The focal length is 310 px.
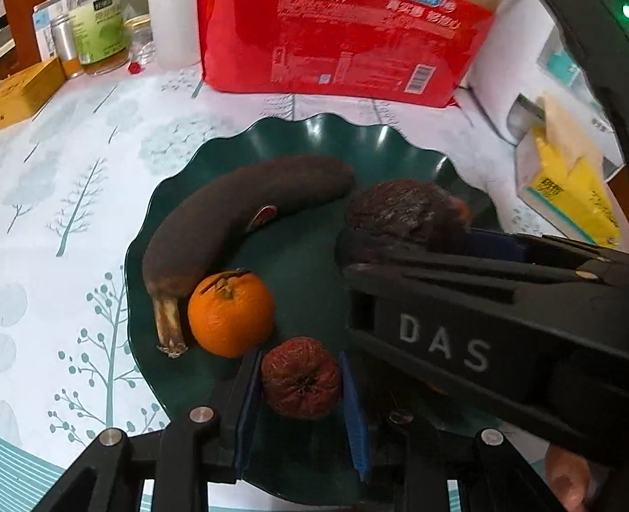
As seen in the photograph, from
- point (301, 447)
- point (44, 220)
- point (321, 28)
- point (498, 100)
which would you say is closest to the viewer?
point (301, 447)

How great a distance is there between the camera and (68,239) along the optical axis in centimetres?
16.0

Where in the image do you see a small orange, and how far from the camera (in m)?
(231,315), 0.119 m

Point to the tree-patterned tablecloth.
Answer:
[25, 203]

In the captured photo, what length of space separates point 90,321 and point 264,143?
15.9 cm

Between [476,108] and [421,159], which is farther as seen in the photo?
[476,108]

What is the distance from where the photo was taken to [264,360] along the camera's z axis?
4.28 inches

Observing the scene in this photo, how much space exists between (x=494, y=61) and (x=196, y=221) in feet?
1.262

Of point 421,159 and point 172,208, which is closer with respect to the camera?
point 172,208

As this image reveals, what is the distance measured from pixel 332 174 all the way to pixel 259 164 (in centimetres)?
4.4

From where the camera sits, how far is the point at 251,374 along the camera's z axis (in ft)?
0.319

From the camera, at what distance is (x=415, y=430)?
68 millimetres

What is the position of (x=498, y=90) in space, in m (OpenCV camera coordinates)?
(0.222, -0.203, 0.279)

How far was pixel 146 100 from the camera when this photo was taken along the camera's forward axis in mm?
250

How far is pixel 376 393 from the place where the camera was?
8.8cm

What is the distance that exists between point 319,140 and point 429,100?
0.182 meters

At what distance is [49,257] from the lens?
0.494 ft

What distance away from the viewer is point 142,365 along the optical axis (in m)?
0.108

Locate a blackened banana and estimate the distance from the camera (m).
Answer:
(228,213), 0.147 m

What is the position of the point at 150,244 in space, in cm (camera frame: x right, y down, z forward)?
(-7.8, -0.7, 13.1)
